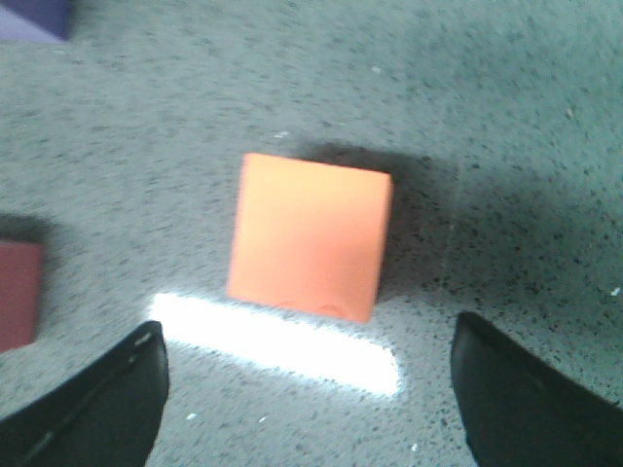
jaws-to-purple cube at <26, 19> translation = left: 14.8cm; up: 8.1cm; forward: 16.8cm
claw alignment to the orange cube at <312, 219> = left: 0.2cm; up: 0.6cm
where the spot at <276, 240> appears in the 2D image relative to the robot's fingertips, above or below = above
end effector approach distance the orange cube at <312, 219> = 7.9cm
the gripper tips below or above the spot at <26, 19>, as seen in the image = below
